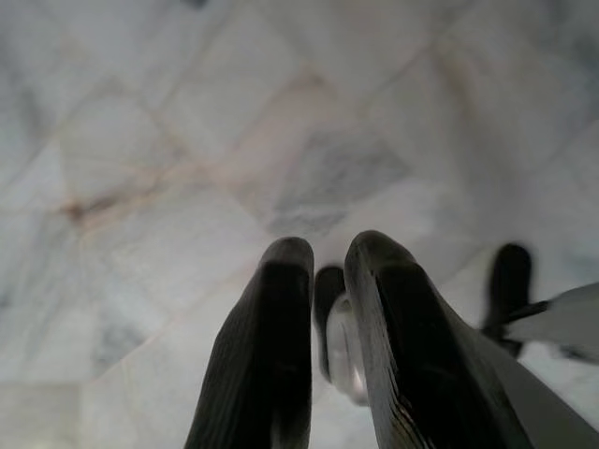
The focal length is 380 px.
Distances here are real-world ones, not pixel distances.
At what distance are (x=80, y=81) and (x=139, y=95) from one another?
0.545ft

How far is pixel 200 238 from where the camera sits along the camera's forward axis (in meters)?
0.69

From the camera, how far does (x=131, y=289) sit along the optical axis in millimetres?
704

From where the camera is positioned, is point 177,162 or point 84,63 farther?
point 84,63

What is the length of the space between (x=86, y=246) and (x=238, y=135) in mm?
353

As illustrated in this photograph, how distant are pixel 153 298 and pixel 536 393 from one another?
0.72m

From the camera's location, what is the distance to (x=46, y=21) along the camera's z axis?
846 millimetres

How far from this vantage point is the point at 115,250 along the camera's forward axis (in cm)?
70.4

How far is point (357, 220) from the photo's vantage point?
2.233 feet

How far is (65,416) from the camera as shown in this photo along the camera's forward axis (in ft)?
2.36

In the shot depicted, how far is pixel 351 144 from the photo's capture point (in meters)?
0.68

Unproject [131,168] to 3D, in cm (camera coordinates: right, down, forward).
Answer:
(-31.9, -9.9, 70.4)

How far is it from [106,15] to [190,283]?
62.1 cm

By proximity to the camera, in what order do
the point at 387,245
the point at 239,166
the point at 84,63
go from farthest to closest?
the point at 84,63 → the point at 239,166 → the point at 387,245

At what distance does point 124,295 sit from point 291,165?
0.39m

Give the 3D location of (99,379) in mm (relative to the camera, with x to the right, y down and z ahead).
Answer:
(-385, 298, 713)

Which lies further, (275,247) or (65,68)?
(65,68)

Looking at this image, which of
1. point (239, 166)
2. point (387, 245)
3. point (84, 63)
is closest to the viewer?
point (387, 245)

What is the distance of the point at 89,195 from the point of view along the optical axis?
71.0cm

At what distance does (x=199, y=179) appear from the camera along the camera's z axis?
0.69 m

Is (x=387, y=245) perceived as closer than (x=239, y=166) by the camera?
Yes

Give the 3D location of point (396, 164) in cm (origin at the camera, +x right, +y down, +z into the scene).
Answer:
(16.7, -10.4, 68.2)

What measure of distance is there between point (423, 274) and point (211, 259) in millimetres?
648
